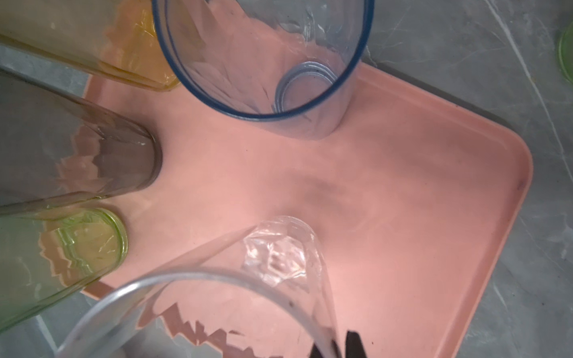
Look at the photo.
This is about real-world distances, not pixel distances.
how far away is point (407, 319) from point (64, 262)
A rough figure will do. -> approx. 27 centimetres
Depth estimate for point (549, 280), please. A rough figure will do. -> approx. 20 centimetres
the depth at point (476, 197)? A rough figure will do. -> approx. 21 centimetres
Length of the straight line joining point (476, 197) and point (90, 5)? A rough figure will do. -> approx. 29 centimetres
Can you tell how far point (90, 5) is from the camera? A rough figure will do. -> approx. 17 centimetres
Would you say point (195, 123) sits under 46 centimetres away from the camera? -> yes
